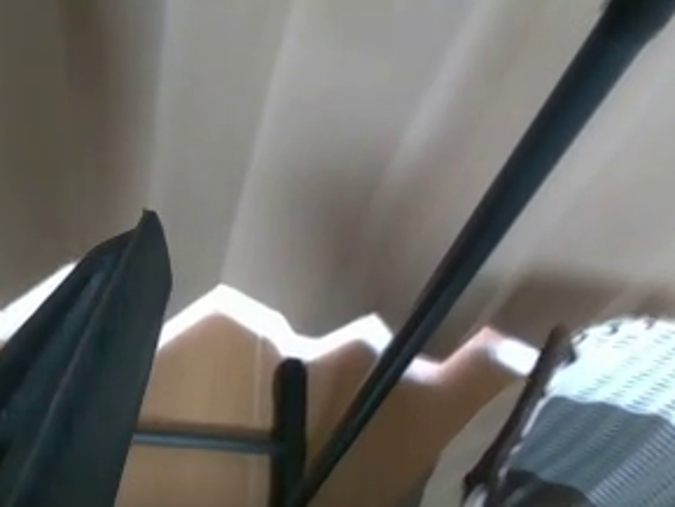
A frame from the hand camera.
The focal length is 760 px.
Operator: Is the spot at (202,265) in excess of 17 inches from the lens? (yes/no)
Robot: yes
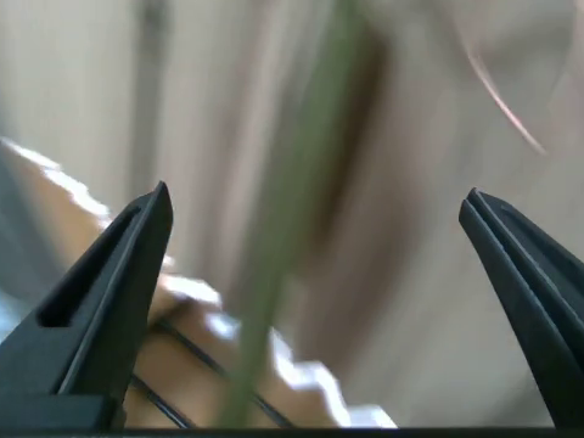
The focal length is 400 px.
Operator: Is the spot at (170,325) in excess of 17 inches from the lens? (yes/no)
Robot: yes
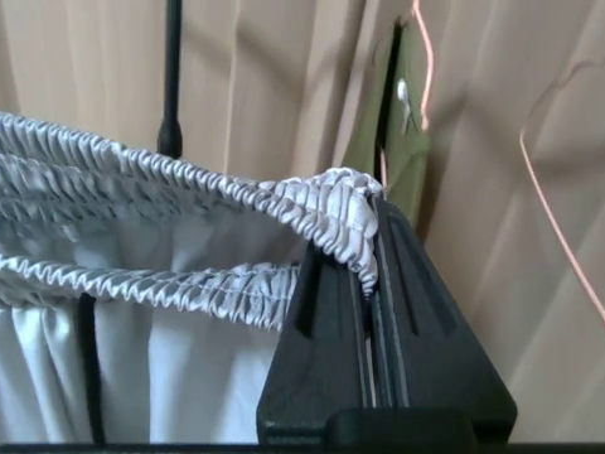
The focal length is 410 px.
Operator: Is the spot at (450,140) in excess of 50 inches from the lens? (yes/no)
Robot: no
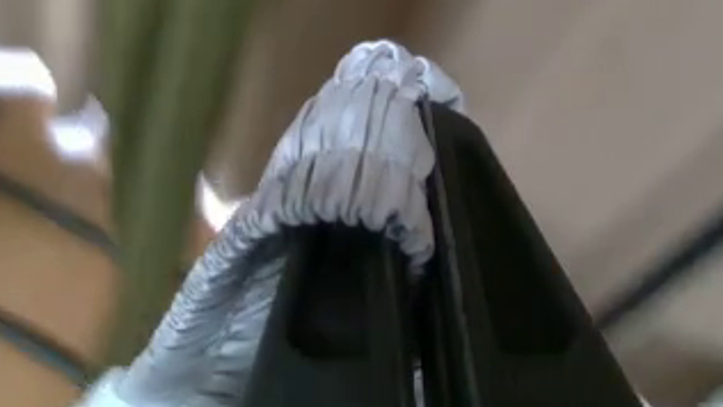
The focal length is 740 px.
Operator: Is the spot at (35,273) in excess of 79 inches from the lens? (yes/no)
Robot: no
